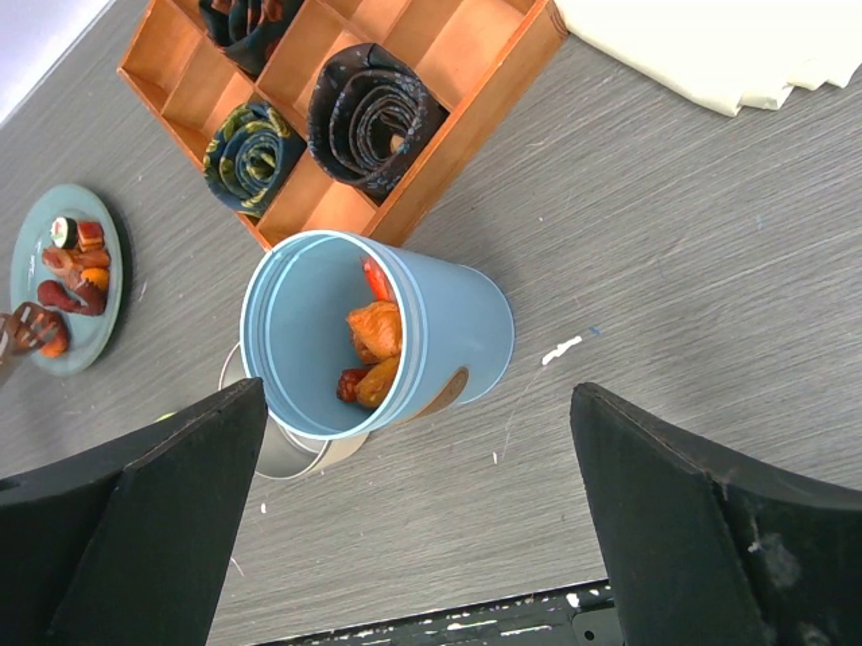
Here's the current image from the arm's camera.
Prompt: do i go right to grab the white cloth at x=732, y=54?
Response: Yes.

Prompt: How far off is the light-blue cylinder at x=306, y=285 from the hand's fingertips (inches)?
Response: 6.9

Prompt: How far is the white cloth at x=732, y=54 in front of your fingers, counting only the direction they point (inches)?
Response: 9.0

